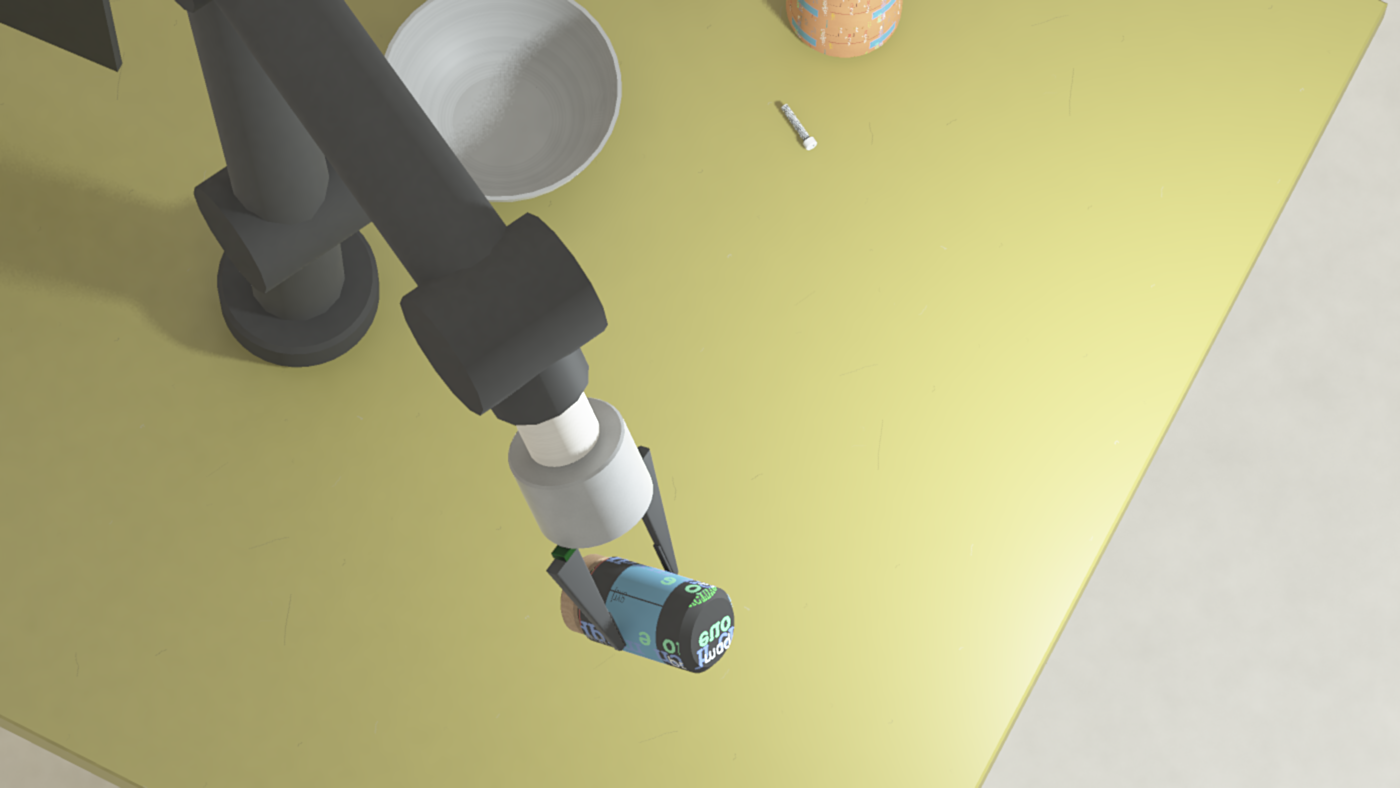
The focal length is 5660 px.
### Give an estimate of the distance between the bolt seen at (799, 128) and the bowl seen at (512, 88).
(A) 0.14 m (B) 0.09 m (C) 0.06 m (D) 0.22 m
D

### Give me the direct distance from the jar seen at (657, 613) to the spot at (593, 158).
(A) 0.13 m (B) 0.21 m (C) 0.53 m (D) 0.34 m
C

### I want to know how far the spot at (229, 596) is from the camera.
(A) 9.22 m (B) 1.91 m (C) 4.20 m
C

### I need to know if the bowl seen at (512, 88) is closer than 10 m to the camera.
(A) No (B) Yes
B

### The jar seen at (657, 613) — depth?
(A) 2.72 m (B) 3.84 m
B

